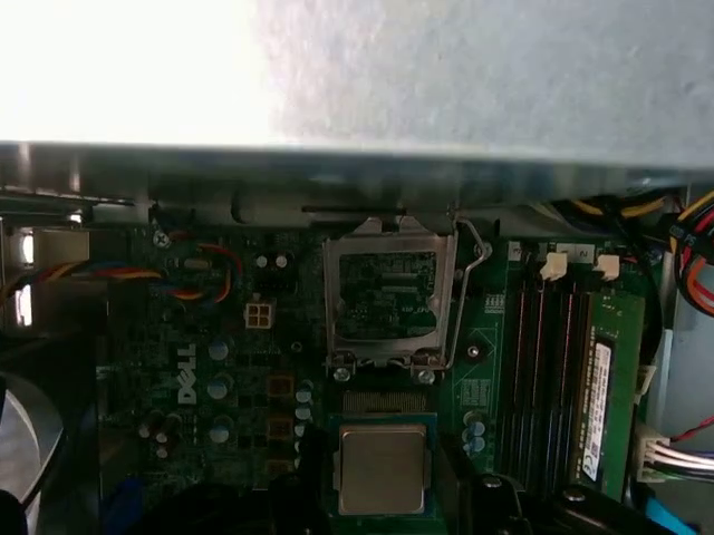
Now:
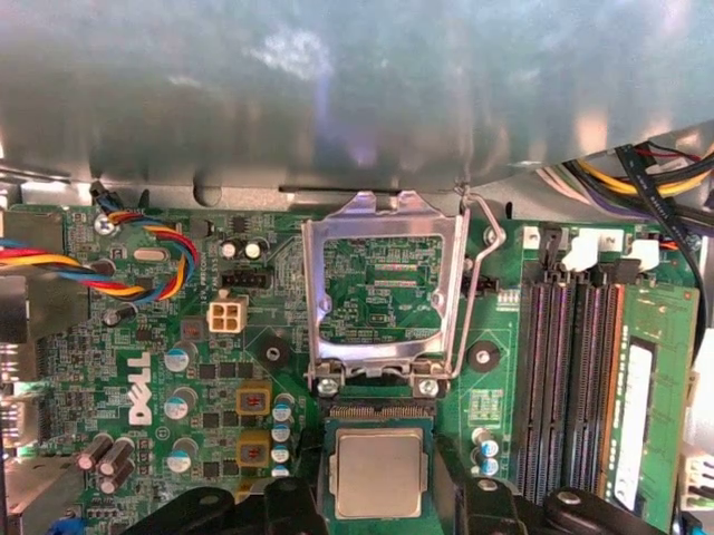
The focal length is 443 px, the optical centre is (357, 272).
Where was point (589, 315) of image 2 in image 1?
[563, 317]
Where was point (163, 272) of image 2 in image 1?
[207, 278]
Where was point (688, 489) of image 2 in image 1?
[643, 464]
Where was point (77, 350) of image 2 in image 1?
[137, 341]
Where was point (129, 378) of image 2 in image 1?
[179, 365]
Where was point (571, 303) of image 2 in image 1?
[547, 307]
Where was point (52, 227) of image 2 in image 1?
[119, 241]
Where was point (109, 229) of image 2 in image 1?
[165, 242]
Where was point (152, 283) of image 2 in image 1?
[199, 287]
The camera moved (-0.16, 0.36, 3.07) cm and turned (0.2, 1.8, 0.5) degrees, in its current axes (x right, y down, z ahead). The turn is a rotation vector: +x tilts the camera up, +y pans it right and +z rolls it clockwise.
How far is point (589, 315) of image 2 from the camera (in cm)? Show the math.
Same point in image 1: (563, 317)
Lens distortion: small
Without the rotation = (563, 317) rotated by (-0.2, -1.8, -0.5) degrees = (547, 316)
Disparity in x = 547 - 589 = -42 px
Pixels from centre = 547 - 357 = 190 px
Depth = (focal length * move right - pixels from centre * move ahead) / disparity = (443 * (-0.16) - 190 * 3.07) / (-42) = (-70.88 - 583.3) / (-42) = -654.18 / (-42) = 15.6 cm
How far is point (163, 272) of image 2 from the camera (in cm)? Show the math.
Same point in image 1: (207, 278)
Lens distortion: small
Without the rotation = (207, 278) rotated by (-0.2, -1.8, -0.5) degrees = (191, 281)
Disparity in x = 191 - 163 = 28 px
Pixels from centre = 191 - 357 = -166 px
Depth = (focal length * move right - pixels from centre * move ahead) / disparity = (443 * (-0.16) - (-166) * 3.07) / 28 = (-70.88 - (-509.62)) / 28 = 438.74 / 28 = 15.7 cm
